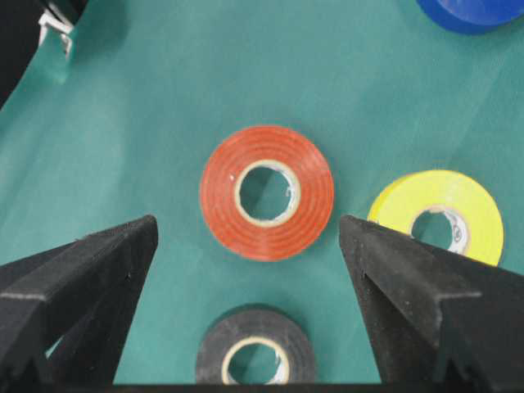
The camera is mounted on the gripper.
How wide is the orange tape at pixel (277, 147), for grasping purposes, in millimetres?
~71 millimetres

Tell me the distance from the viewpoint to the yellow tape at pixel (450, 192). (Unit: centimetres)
~29.5 centimetres

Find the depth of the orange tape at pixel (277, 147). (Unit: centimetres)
~28.5 centimetres

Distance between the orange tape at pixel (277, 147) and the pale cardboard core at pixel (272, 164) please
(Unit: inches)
~0.4 inches

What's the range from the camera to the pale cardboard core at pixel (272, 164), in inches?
~11.3 inches

